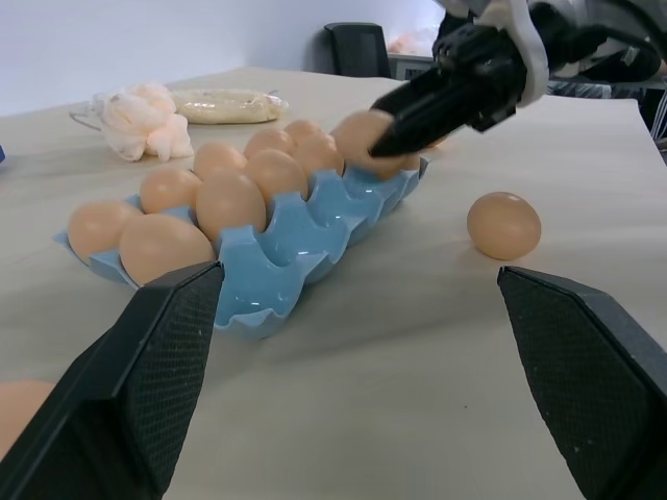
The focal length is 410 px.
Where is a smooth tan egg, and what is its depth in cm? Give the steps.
Location: (503, 224)
Endpoints: (467, 226), (540, 226)
Apparent span = 540 − 467 = 73 px
Physical span ≈ 4.1 cm
Depth = focal length × physical span ÷ apparent span = 410 × 4.1 ÷ 73 = 23.0 cm
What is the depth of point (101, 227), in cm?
20.7
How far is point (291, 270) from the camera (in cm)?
19.5
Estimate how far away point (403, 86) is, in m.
0.294
